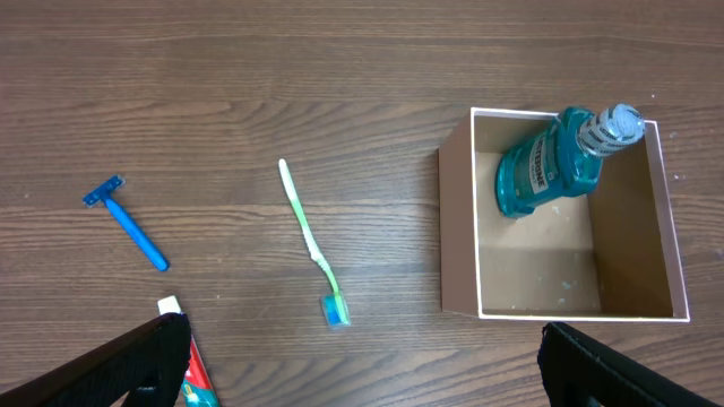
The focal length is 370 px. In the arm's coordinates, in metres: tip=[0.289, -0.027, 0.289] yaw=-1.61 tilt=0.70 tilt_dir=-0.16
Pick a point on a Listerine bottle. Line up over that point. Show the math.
Listerine bottle: pixel (549, 169)
Going straight down, the gripper lands at: (332, 305)
Gap right in the picture: about 0.179 m
Gap up in the picture: about 0.116 m
Picture right, in the arm's axes = (cos(yaw), sin(yaw)) = (cos(-1.61), sin(-1.61)) = (-0.039, -0.999)
Picture up, in the arm's axes = (-sin(yaw), cos(yaw)) = (0.999, -0.039)
Move = gap right * picture right + gap up * picture up = 0.179 * (-0.039, -0.999) + 0.116 * (0.999, -0.039) = (0.109, -0.183) m
Target = tip + move = (0.289, -0.027) + (0.109, -0.183) = (0.398, -0.210) m
Distance to move = sqrt(0.109^2 + (-0.183)^2) = 0.213 m
Already lined up (within 0.02 m)? 0.213 >= 0.02, so no
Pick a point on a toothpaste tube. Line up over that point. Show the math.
Toothpaste tube: pixel (197, 389)
Going straight down, the gripper lands at: (332, 305)
Gap right in the picture: about -0.122 m
Gap up in the picture: about -0.077 m
Picture right, in the arm's axes = (cos(yaw), sin(yaw)) = (cos(-1.61), sin(-1.61)) = (-0.039, -0.999)
Picture up, in the arm's axes = (-sin(yaw), cos(yaw)) = (0.999, -0.039)
Move = gap right * picture right + gap up * picture up = -0.122 * (-0.039, -0.999) + (-0.077) * (0.999, -0.039) = (-0.072, 0.125) m
Target = tip + move = (0.289, -0.027) + (-0.072, 0.125) = (0.217, 0.098) m
Distance to move = sqrt((-0.072)^2 + 0.125^2) = 0.144 m
Already lined up (within 0.02 m)? 0.144 >= 0.02, so no
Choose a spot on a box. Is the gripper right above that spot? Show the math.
Box: pixel (571, 263)
Going straight down, the gripper lands at: (332, 305)
Gap right in the picture: about 0.269 m
Gap up in the picture: about 0.046 m
Picture right, in the arm's axes = (cos(yaw), sin(yaw)) = (cos(-1.61), sin(-1.61)) = (-0.039, -0.999)
Picture up, in the arm's axes = (-sin(yaw), cos(yaw)) = (0.999, -0.039)
Move = gap right * picture right + gap up * picture up = 0.269 * (-0.039, -0.999) + 0.046 * (0.999, -0.039) = (0.035, -0.271) m
Target = tip + move = (0.289, -0.027) + (0.035, -0.271) = (0.324, -0.298) m
Distance to move = sqrt(0.035^2 + (-0.271)^2) = 0.273 m
Lined up (within 0.02 m)? 0.273 >= 0.02, so no
